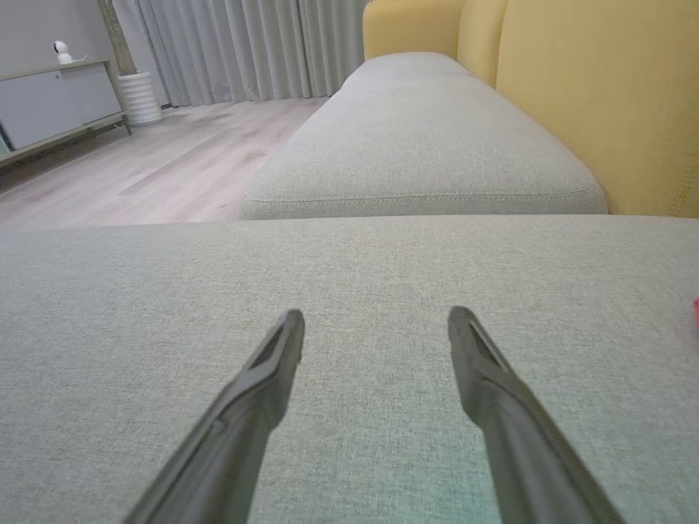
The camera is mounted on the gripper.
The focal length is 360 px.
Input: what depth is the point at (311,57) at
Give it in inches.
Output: It's about 128.7 in away.
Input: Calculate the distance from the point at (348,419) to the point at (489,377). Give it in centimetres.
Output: Just about 9.8 cm.
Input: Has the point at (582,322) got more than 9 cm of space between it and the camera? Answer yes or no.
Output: Yes
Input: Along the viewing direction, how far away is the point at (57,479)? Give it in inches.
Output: The camera is 5.9 in from the point at (57,479).
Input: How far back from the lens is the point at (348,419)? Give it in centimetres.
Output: I'd say 15.9 cm.
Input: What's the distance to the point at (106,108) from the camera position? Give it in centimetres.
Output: Somewhere near 251.6 cm.
